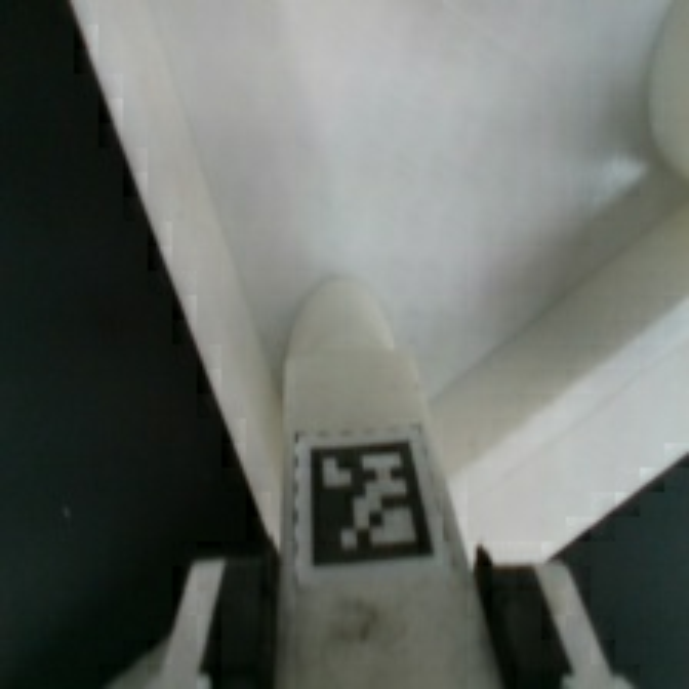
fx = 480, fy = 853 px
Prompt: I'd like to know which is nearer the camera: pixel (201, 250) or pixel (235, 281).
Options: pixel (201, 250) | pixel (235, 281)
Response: pixel (201, 250)

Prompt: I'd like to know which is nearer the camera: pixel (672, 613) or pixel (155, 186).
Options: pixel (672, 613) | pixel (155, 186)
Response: pixel (155, 186)

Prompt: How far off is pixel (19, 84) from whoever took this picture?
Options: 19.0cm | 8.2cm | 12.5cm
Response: 12.5cm

